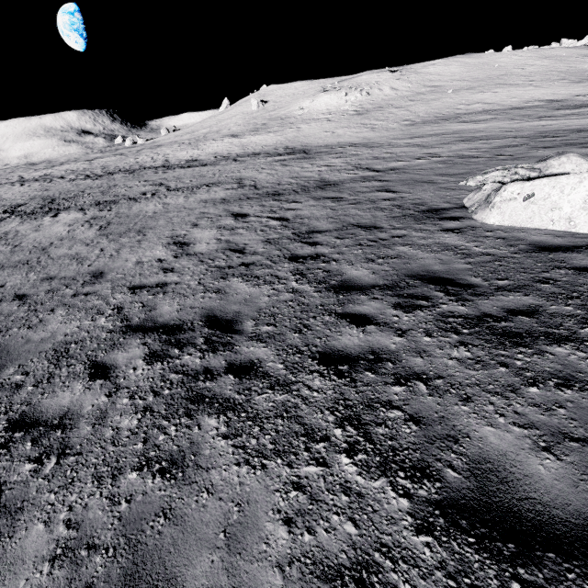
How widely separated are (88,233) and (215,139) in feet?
138

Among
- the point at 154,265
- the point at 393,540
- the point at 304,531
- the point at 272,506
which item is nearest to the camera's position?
the point at 393,540

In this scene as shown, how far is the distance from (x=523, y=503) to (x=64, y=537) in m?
3.67

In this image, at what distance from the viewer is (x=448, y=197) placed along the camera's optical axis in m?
10.4

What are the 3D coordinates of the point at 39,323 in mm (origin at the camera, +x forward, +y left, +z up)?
(6508, 5623, -661)

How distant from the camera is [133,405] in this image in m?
3.78

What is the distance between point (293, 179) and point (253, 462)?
16.8 meters

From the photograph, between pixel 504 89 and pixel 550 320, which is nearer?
pixel 550 320

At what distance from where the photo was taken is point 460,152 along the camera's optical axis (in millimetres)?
17703

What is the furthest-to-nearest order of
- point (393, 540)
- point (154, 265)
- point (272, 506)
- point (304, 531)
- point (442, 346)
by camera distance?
point (154, 265) > point (442, 346) > point (272, 506) > point (304, 531) > point (393, 540)

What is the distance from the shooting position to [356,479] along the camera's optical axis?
2.51 meters

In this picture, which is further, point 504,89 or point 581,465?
point 504,89

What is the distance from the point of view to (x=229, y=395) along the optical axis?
3.65m

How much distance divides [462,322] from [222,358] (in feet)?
11.6

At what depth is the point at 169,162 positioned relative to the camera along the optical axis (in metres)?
36.7

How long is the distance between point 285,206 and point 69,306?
8455mm

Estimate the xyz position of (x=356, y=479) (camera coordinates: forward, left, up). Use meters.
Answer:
(2.51, -0.54, -1.58)

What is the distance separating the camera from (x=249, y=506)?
2457 millimetres

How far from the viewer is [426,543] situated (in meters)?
2.05

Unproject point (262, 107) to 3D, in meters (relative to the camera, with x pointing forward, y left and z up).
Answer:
(66.12, 7.13, 41.84)

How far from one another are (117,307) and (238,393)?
456cm

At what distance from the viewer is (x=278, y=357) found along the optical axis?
13.6ft

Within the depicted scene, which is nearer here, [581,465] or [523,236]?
[581,465]
